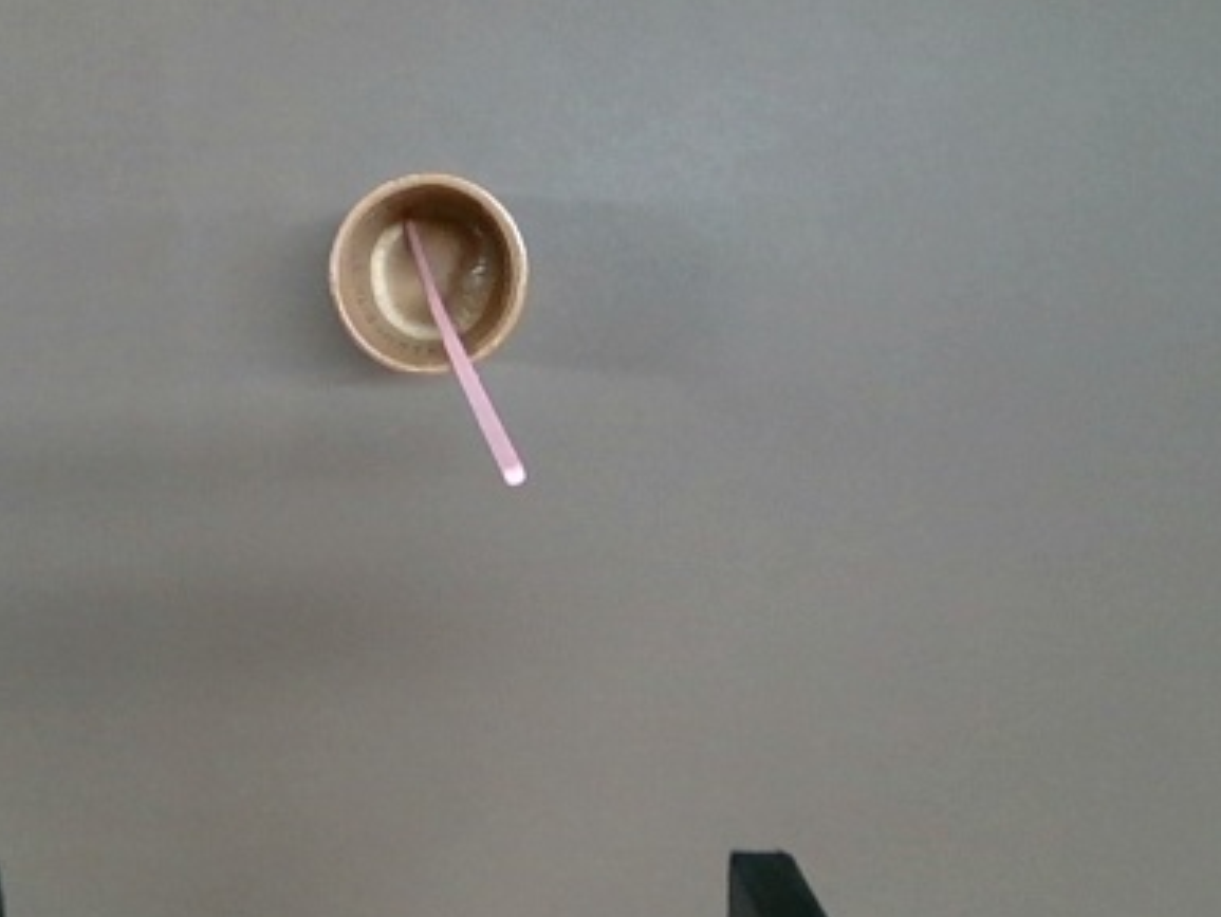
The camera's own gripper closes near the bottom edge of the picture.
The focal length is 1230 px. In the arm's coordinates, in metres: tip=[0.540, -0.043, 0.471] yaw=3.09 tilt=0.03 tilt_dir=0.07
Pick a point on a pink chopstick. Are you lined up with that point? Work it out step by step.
Pink chopstick: pixel (451, 344)
Spot straight below the gripper: (445, 436)
Offset right in the picture ≈ 0.005 m
Offset up in the picture ≈ 0.053 m
Picture right, in the arm's axes = (cos(yaw), sin(yaw)) = (cos(3.09), sin(3.09)) = (-0.999, 0.052)
Picture up, in the arm's axes = (-sin(yaw), cos(yaw)) = (-0.052, -0.999)
Move = offset right × picture right + offset up × picture up = 0.005 × (-0.999, 0.052) + 0.053 × (-0.052, -0.999) = (-0.008, -0.053) m
New position = tip + move = (0.540, -0.043) + (-0.008, -0.053) = (0.532, -0.096) m
Length of the move = √((-0.008)² + (-0.053)²) = 0.054 m
Lined up (within 0.02 m)? 0.054 ≥ 0.02, so no
